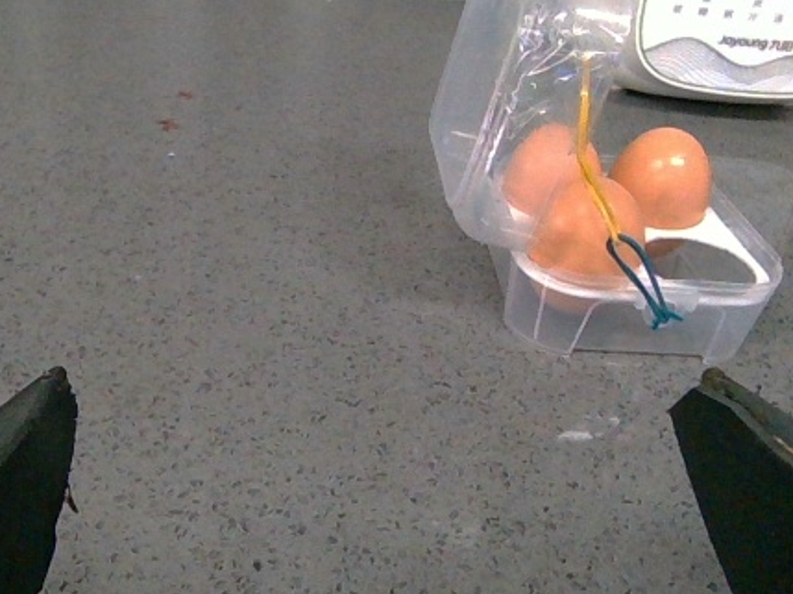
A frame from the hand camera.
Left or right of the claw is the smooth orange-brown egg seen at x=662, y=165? right
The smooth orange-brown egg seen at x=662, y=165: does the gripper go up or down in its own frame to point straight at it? down
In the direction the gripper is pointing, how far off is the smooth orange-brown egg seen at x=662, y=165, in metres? roughly 0.192 metres
